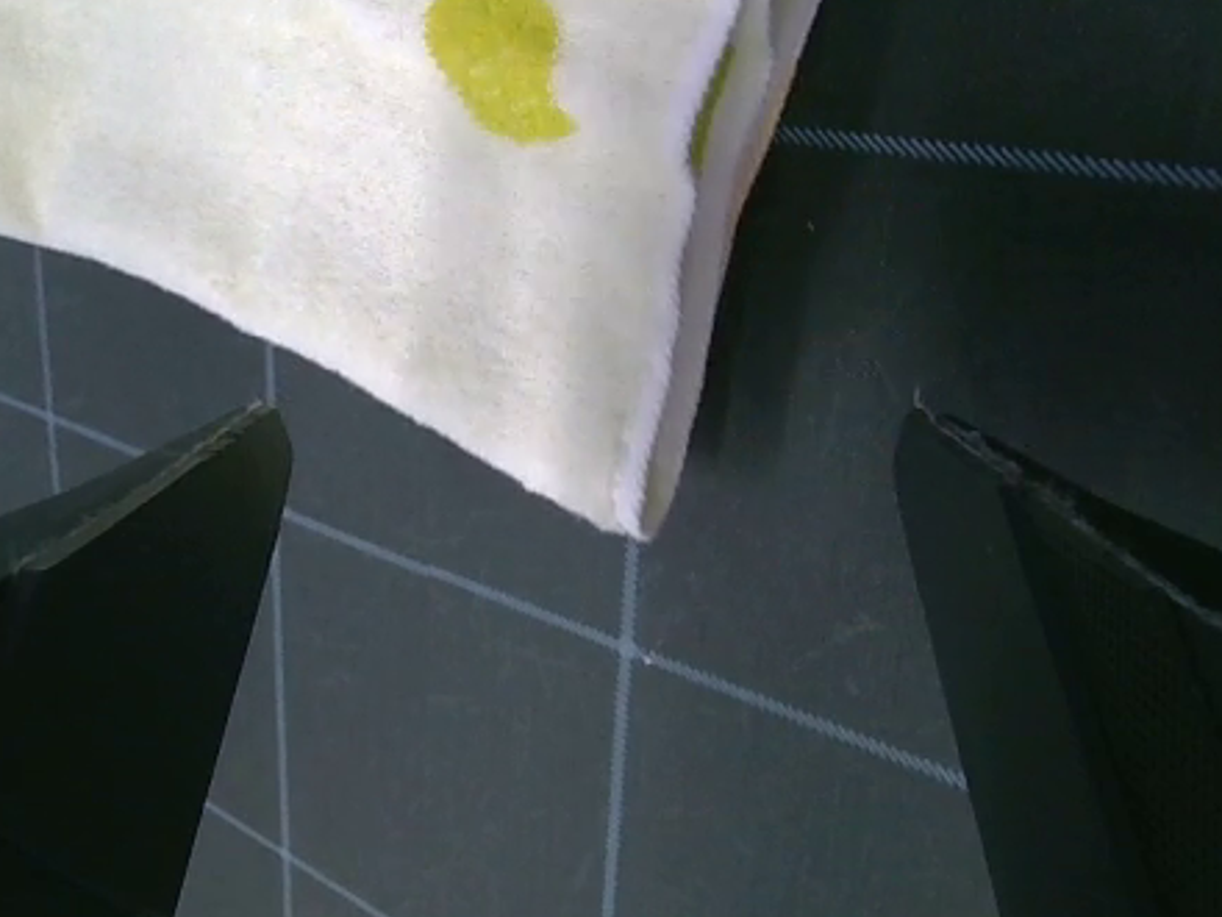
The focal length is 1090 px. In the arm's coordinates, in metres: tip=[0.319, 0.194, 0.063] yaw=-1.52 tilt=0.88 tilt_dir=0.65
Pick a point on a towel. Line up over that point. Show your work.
Towel: at (376, 29)
Where the gripper would land: (771, 365)
Error right in the picture ~ -0.066 m
Error up in the picture ~ 0.059 m
Picture right, in the arm's axes = (cos(yaw), sin(yaw)) = (cos(-1.52), sin(-1.52)) = (0.051, -0.999)
Picture up, in the arm's axes = (-sin(yaw), cos(yaw)) = (0.999, 0.051)
Move = error right * picture right + error up * picture up = -0.066 * (0.051, -0.999) + 0.059 * (0.999, 0.051) = (0.056, 0.069) m
New position = tip + move = (0.319, 0.194) + (0.056, 0.069) = (0.375, 0.263) m
Length of the move = sqrt(0.056**2 + 0.069**2) = 0.089 m
Lined up before moving (within 0.02 m)? 0.089 >= 0.02, so no
